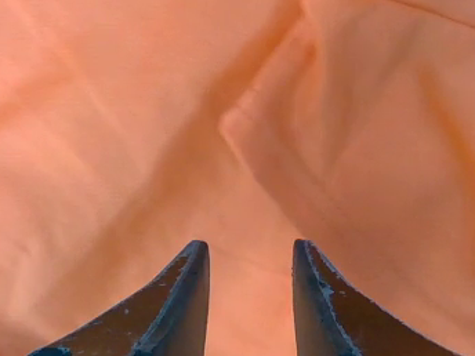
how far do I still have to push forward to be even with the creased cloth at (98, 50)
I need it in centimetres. 7.0 centimetres
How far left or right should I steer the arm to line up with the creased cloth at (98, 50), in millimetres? Left: 52 millimetres
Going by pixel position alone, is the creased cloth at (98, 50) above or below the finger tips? Above
